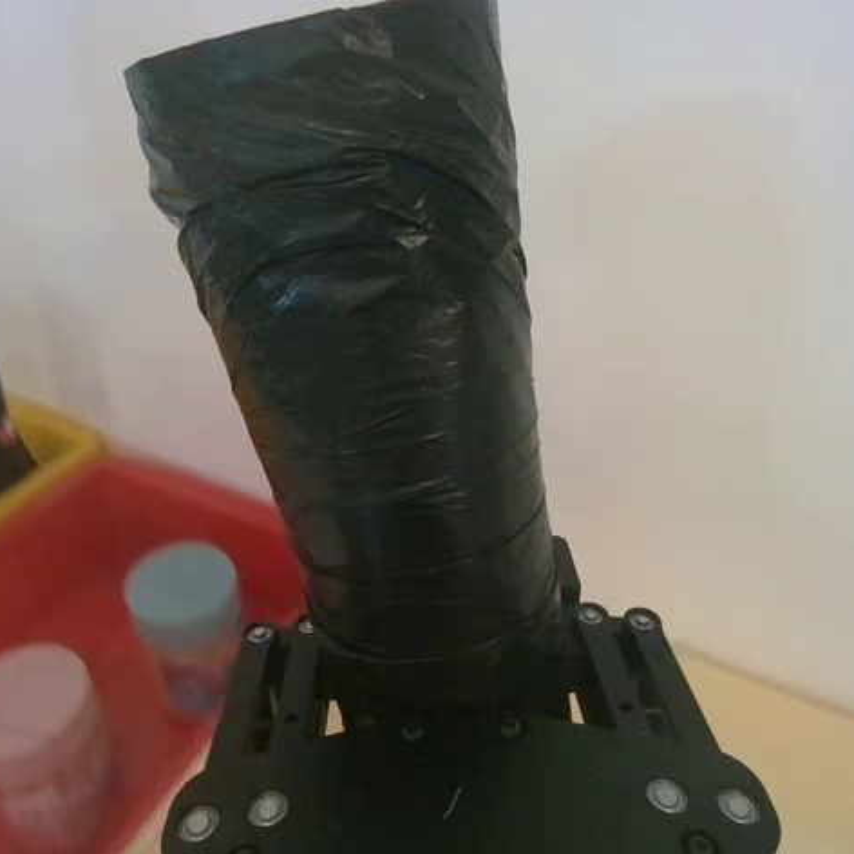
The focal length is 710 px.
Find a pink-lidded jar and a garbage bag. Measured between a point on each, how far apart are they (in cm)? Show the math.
Pink-lidded jar: pixel (26, 722), depth ~ 26.2 cm
Garbage bag: pixel (332, 149), depth ~ 8.8 cm
Gap in the image plane ~ 19.7 cm
Depth gap = 26.2 - 8.8 = 17.4 cm
Straight-line distance = sqrt(gap in the image plane**2 + depth gap**2) = sqrt(19.7**2 + 17.4**2) = 26.3 cm
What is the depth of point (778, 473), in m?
0.261
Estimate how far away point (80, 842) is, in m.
0.299
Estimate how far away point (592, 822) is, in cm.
9.9
